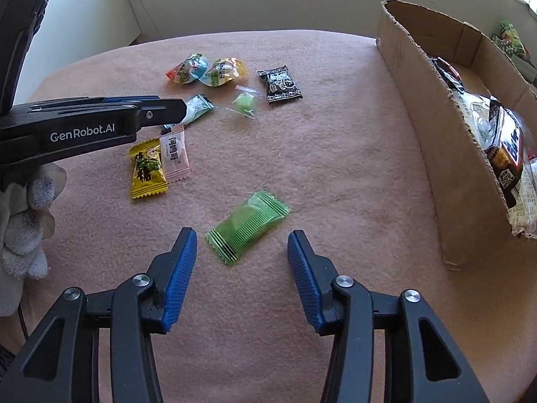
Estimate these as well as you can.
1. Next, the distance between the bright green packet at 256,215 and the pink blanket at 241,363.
8.3 centimetres
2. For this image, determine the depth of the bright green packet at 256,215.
13.3 centimetres
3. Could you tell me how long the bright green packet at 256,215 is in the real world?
4.6 centimetres
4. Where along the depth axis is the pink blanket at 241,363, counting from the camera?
9.3 centimetres
